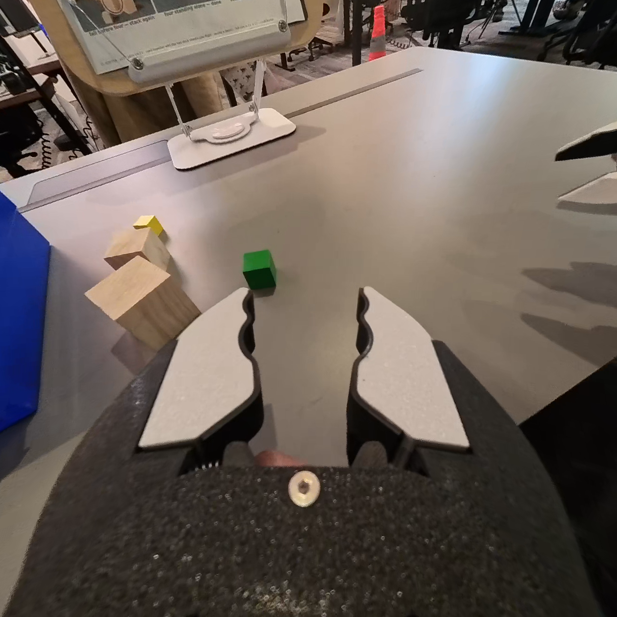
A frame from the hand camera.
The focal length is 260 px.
The camera depth at the spot at (188, 23) is 322 mm.
Looking through the camera, the spot at (112, 557) is about 41 mm away.
The z-distance from the camera to the spot at (358, 133) is 422 mm.
The distance between the lens and the spot at (524, 2) is 3535 mm.
